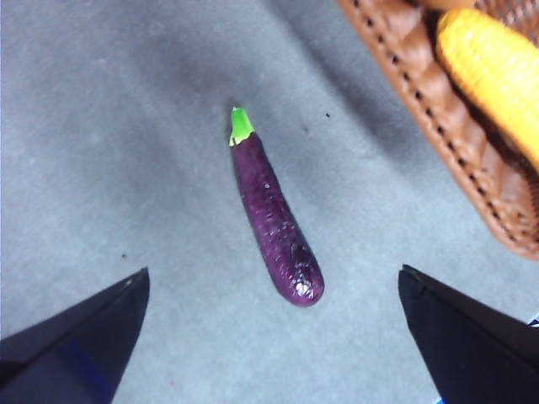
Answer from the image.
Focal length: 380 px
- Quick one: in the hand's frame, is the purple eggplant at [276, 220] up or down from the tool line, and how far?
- Down by 2.0in.
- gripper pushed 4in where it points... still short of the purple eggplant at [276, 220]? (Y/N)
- Y.
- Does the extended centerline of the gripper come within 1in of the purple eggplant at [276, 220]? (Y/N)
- N.
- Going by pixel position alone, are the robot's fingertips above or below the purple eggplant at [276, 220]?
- Below.
